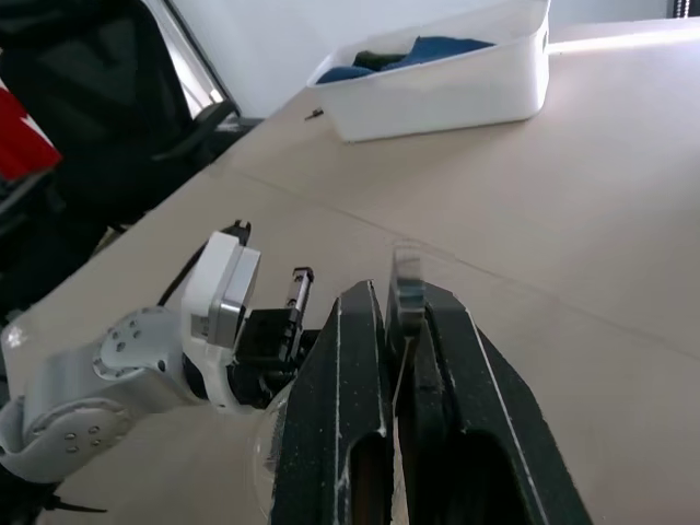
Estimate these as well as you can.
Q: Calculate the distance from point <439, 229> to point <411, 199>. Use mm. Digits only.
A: 58
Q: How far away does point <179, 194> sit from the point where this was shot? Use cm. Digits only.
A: 68
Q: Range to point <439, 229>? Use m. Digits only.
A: 0.38
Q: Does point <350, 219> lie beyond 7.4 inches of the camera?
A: yes
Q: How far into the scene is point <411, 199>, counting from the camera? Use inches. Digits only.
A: 17
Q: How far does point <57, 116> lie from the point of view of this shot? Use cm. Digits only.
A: 103
